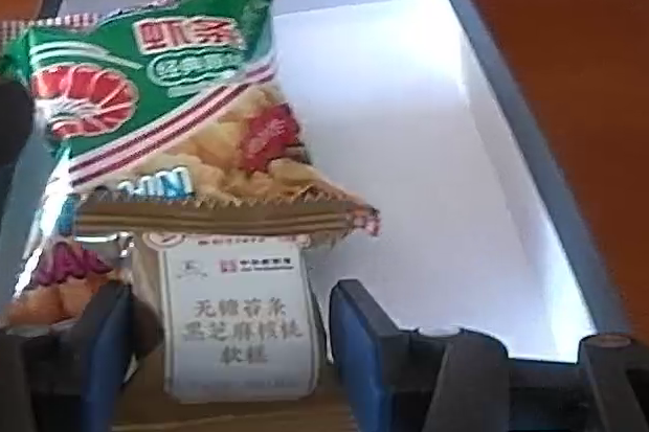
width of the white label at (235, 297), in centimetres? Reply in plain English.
A grasp on the white label at (235, 297) requires a jaw opening of about 2.3 cm.
